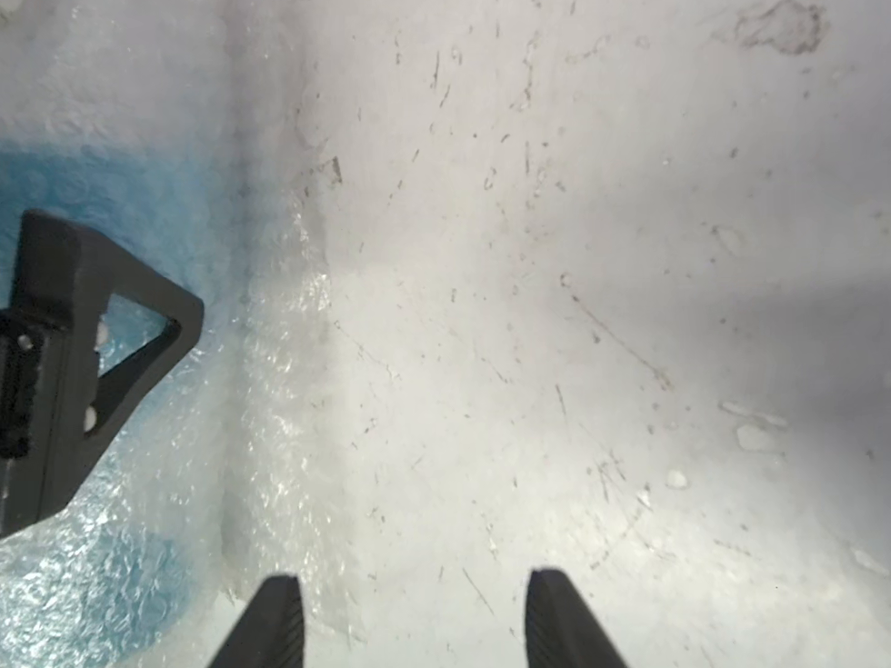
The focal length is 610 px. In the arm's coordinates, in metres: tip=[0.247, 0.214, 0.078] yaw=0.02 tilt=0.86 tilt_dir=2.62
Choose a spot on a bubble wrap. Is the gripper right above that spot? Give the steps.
Bubble wrap: at (117, 116)
Where the gripper would land: (609, 483)
Gap right in the image ≈ -0.138 m
Gap up in the image ≈ 0.086 m
Image right, in the arm's axes = (cos(yaw), sin(yaw)) = (cos(0.02), sin(0.02)) = (1.000, 0.020)
Image up, in the arm's axes = (-sin(yaw), cos(yaw)) = (-0.020, 1.000)
Move = gap right × image right + gap up × image up = -0.138 × (1.000, 0.020) + 0.086 × (-0.020, 1.000) = (-0.140, 0.083) m
Goal = tip + move = (0.247, 0.214) + (-0.140, 0.083) = (0.107, 0.297) m
Length of the move = √((-0.140)² + 0.083²) = 0.163 m
Lined up (within 0.02 m)? 0.163 ≥ 0.02, so no
